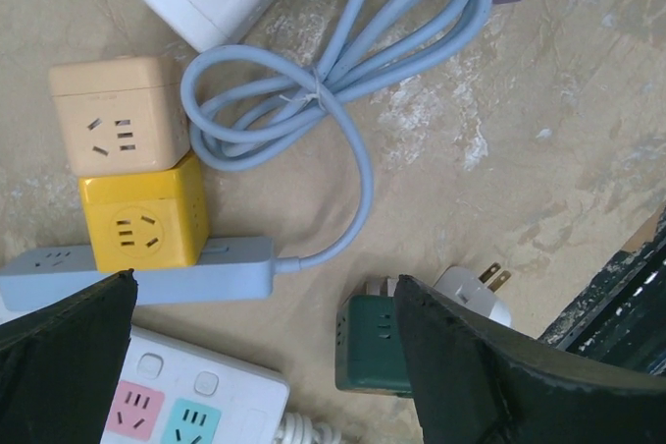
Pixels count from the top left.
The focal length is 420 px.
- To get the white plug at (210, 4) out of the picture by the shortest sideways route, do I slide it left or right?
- left
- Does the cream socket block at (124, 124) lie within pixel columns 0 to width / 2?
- yes
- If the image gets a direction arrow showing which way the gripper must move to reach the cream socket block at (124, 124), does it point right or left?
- left
